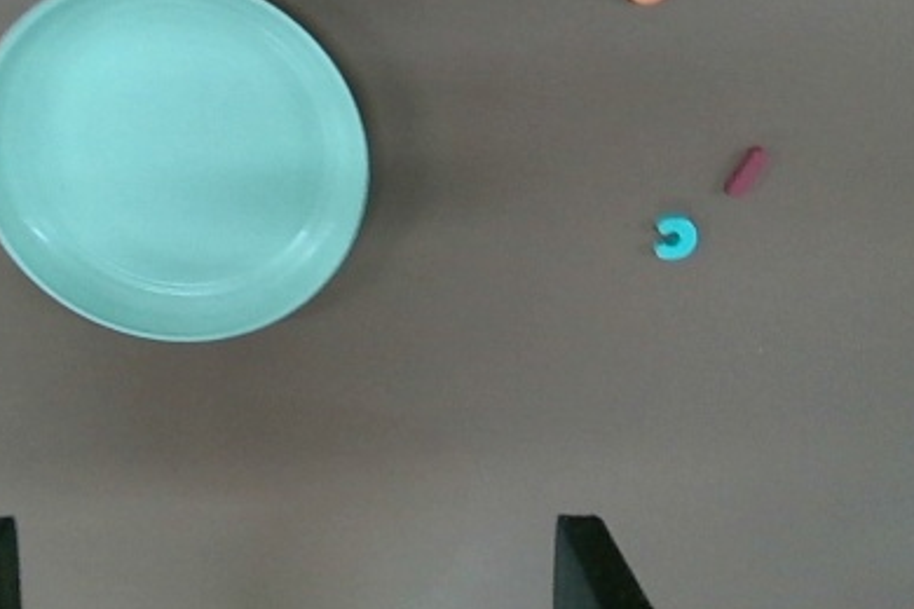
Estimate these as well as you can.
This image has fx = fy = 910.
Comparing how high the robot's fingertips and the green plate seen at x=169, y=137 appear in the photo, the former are lower.
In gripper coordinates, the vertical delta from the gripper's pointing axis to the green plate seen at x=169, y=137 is 64 mm up.
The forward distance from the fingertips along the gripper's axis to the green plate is 313 mm.
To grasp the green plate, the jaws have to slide left.
